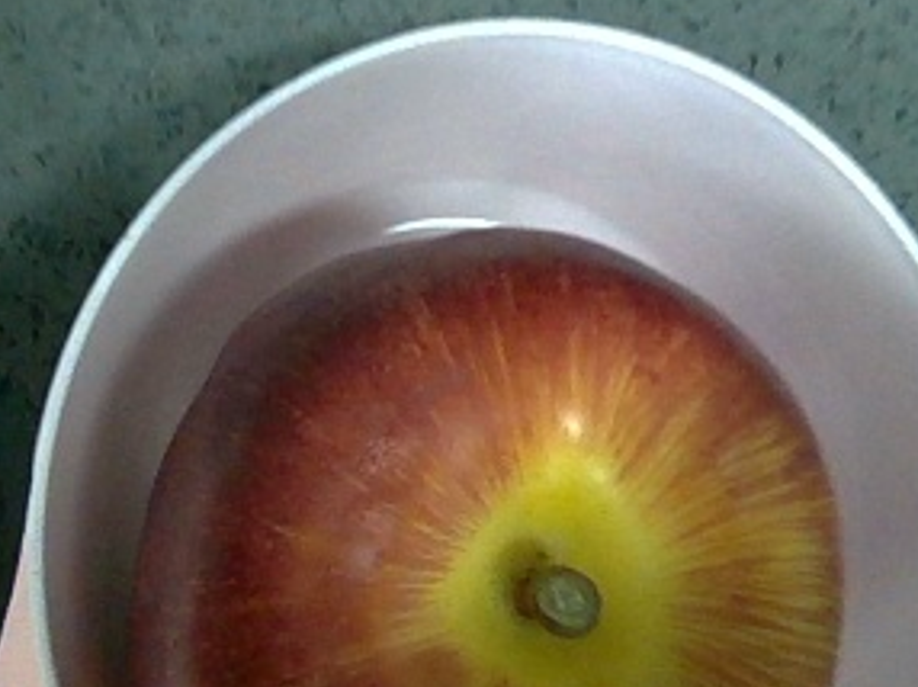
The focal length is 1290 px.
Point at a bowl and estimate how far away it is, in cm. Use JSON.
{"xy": [608, 136], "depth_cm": 17.2}
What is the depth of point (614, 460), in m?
0.122
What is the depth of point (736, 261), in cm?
17.6
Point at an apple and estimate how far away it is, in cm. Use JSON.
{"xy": [486, 614], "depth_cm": 11.5}
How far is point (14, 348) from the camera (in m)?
0.178
